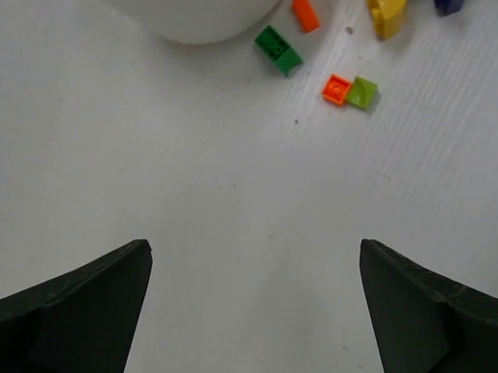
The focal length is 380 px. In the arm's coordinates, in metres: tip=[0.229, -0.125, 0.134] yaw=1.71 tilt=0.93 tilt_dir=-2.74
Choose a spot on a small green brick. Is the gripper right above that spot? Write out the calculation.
Small green brick: pixel (363, 90)
Spot straight below the gripper: (316, 229)
Offset right in the image ≈ 0.034 m
Offset up in the image ≈ 0.091 m
Image right, in the arm's axes = (cos(yaw), sin(yaw)) = (cos(1.71), sin(1.71)) = (-0.139, 0.990)
Image up, in the arm's axes = (-sin(yaw), cos(yaw)) = (-0.990, -0.139)
Move = offset right × image right + offset up × image up = 0.034 × (-0.139, 0.990) + 0.091 × (-0.990, -0.139) = (-0.095, 0.021) m
New position = tip + move = (0.229, -0.125) + (-0.095, 0.021) = (0.134, -0.104) m
Distance to move = √((-0.095)² + 0.021²) = 0.097 m
Lined up (within 0.02 m)? 0.097 ≥ 0.02, so no
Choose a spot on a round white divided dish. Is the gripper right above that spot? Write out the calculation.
Round white divided dish: pixel (199, 7)
Spot straight below the gripper: (316, 229)
Offset right in the image ≈ -0.052 m
Offset up in the image ≈ 0.129 m
Image right, in the arm's axes = (cos(yaw), sin(yaw)) = (cos(1.71), sin(1.71)) = (-0.139, 0.990)
Image up, in the arm's axes = (-sin(yaw), cos(yaw)) = (-0.990, -0.139)
Move = offset right × image right + offset up × image up = -0.052 × (-0.139, 0.990) + 0.129 × (-0.990, -0.139) = (-0.120, -0.069) m
New position = tip + move = (0.229, -0.125) + (-0.120, -0.069) = (0.109, -0.194) m
Distance to move = √((-0.120)² + (-0.069)²) = 0.138 m
Lined up (within 0.02 m)? 0.138 ≥ 0.02, so no
